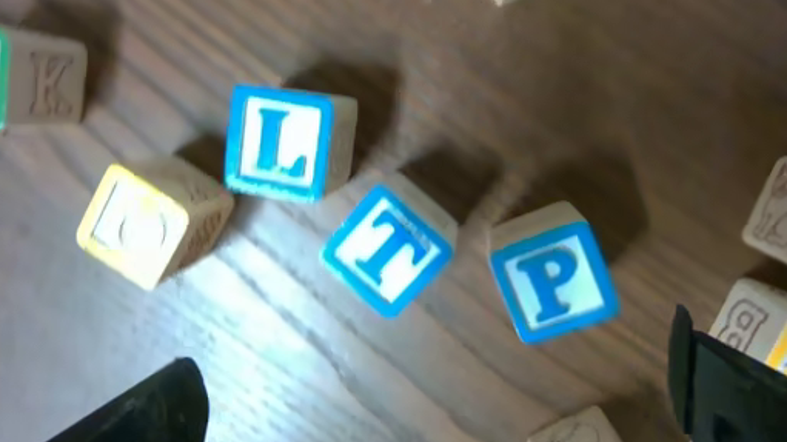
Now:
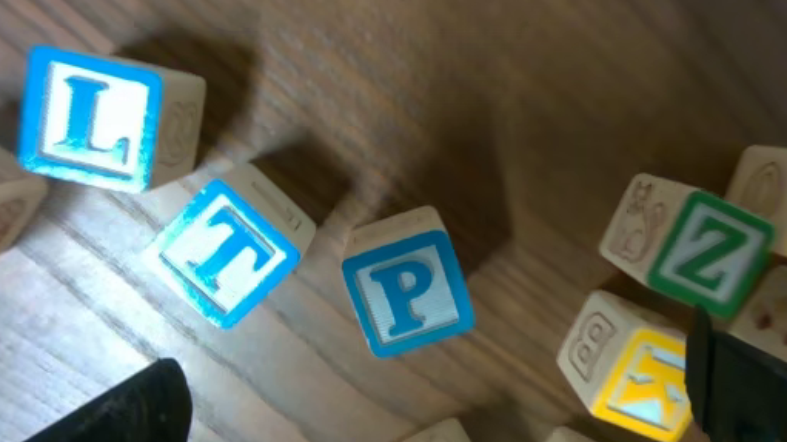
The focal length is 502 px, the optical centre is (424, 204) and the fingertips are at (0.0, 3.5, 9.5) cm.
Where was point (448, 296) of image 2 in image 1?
[592, 284]
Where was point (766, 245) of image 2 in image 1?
out of view
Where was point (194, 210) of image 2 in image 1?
[360, 213]
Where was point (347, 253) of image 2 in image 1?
[493, 247]
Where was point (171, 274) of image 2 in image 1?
[342, 272]
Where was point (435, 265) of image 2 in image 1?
[578, 254]
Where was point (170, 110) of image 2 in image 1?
[336, 129]
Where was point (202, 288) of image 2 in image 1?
[368, 283]
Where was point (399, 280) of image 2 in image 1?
[544, 270]
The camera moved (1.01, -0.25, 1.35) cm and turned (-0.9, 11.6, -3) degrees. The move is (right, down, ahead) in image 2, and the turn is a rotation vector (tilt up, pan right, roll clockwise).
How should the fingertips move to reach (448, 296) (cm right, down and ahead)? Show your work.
In image 1: (592, 284)
Lens distortion: small
With the camera's turn undone = (592, 284) rotated by (0.9, -11.6, 3) degrees = (481, 278)
Disparity in x = 481 - 448 = 33 px
Pixels from centre = 481 - 424 = 57 px
Depth = (focal length · move right - pixels from centre · move ahead) / disparity = (502 · 1.01 - 57 · 1.35) / 33 = (507.02 - 76.95) / 33 = 430.07 / 33 = 13.0 cm
Right of the camera = (x - centre x) · depth / focal length = (448 - 424) · 13.0 / 502 = 0.6 cm
Down from the camera = (y - centre y) · depth / focal length = (296 - 204) · 13.0 / 502 = 2.4 cm
Offset = (right, down, depth) - fingertips = (0.6, 2.4, 13.0) - (0.0, 3.5, 9.5) = (0.6, -1.1, 3.5) cm
Between the fingers? no
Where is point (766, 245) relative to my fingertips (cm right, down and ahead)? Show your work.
In image 1: out of view, so can't triangulate
Estimated depth ≈ 13.7 cm
Right of the camera = (x - centre x) · depth / focal length = (766 - 424) · 13.7 / 502 = 9.3 cm
Down from the camera = (y - centre y) · depth / focal length = (245 - 204) · 13.7 / 502 = 1.1 cm
Offset = (right, down, depth) - fingertips = (9.3, 1.1, 13.7) - (0.0, 3.5, 9.5) = (9.3, -2.4, 4.2) cm
Between the fingers? no
